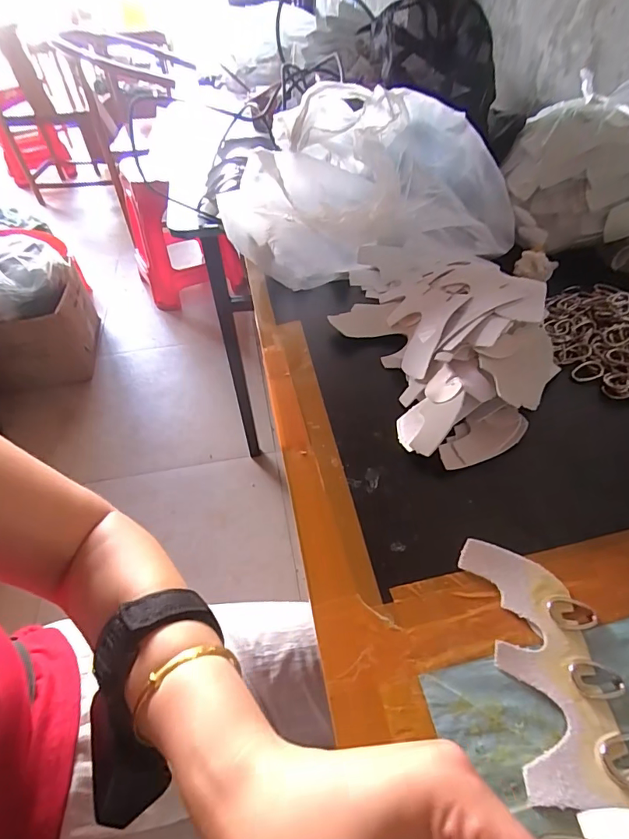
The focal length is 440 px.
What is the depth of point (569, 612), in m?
0.27
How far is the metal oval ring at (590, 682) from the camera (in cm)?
24.3
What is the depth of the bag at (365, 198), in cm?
48.5
